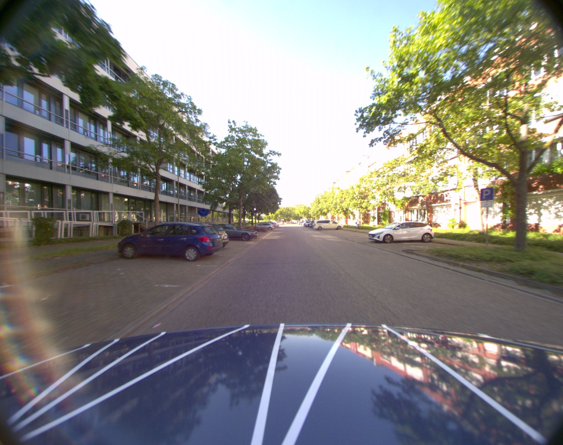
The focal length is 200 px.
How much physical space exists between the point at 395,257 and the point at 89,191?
84.1ft

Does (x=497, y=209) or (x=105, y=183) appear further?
(x=105, y=183)

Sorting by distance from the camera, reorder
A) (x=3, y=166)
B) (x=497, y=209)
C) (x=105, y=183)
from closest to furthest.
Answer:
(x=3, y=166)
(x=497, y=209)
(x=105, y=183)

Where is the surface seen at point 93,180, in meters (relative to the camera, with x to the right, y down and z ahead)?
(-16.83, -3.89, 17.59)

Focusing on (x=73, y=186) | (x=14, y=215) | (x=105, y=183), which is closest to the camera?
(x=14, y=215)

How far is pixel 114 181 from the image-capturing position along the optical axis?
21.3m

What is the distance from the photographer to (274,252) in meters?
11.0

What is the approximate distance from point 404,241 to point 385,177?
12218mm

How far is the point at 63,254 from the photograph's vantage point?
806 cm

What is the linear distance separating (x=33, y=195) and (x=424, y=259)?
25.2 metres

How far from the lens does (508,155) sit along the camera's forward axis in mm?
8261

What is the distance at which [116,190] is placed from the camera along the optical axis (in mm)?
19989

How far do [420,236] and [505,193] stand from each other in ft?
28.9

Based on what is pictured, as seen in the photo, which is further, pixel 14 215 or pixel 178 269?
pixel 14 215

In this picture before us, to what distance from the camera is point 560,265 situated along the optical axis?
543 cm

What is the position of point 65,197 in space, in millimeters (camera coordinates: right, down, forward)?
(-17043, -2156, 15512)

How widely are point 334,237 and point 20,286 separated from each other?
19.1 metres

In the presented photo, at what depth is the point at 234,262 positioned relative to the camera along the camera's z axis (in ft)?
27.9

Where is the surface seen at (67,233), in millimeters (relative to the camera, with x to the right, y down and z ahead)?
(-14866, 594, 13646)

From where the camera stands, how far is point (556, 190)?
507 inches

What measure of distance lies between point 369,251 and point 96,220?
22.3 m

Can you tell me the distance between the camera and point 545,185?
13.6 metres

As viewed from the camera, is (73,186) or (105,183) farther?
(105,183)
